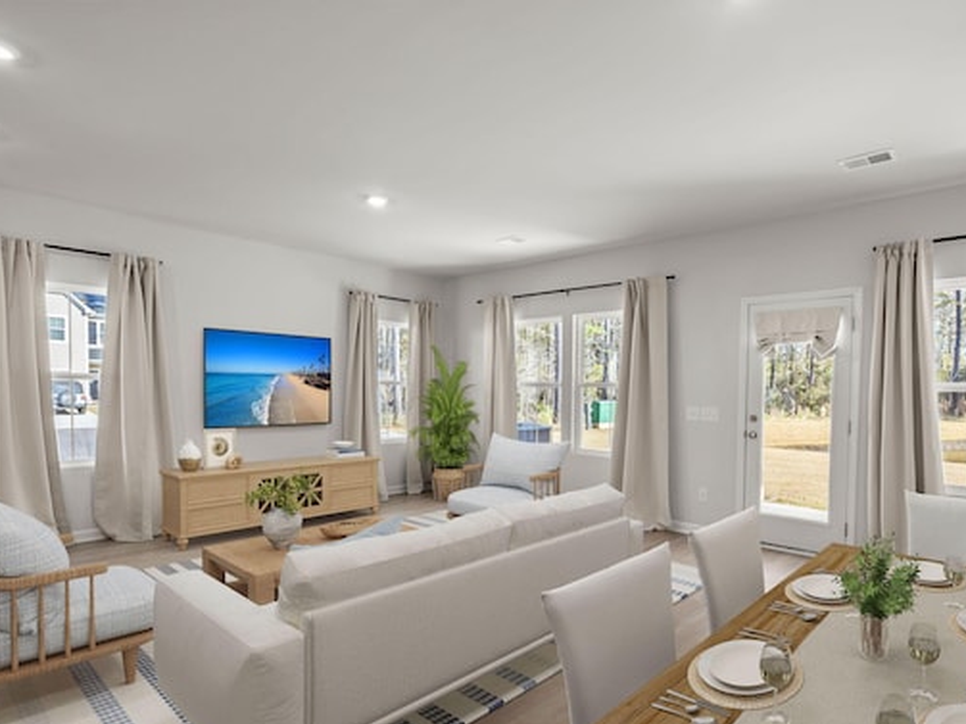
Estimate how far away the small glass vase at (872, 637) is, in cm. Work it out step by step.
Endpoints: (873, 615), (873, 661)
Real span ≈ 11.5 cm
Span in the image = 661 - 615 = 46 px
Focal length ≈ 600 px
Distance = focal length * real span / span in the image = 600 * 11.5 / 46 = 150.0 cm
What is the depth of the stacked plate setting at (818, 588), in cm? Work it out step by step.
Endpoints: (791, 588), (845, 588)
Real span ≈ 17.9 cm
Span in the image = 845 - 791 = 54 px
Distance = focal length * real span / span in the image = 600 * 17.9 / 54 = 198.9 cm
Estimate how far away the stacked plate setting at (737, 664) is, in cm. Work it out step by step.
Endpoints: (695, 664), (760, 664)
Real span ≈ 15.8 cm
Span in the image = 760 - 695 = 65 px
Distance = focal length * real span / span in the image = 600 * 15.8 / 65 = 145.8 cm
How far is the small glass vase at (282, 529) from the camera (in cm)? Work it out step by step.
Endpoints: (261, 526), (302, 526)
Real span ≈ 23.5 cm
Span in the image = 302 - 261 = 41 px
Distance = focal length * real span / span in the image = 600 * 23.5 / 41 = 343.9 cm
